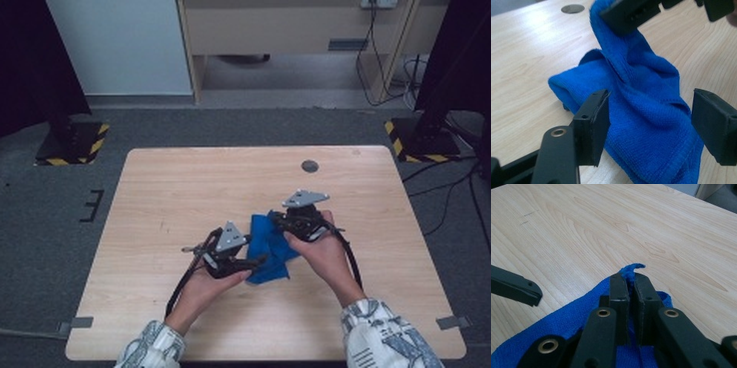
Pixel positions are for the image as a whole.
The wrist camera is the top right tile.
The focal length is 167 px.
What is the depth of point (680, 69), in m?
0.24
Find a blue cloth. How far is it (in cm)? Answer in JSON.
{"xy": [639, 111], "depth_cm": 14.1}
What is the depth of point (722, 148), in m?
0.07
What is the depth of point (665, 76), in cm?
19.1
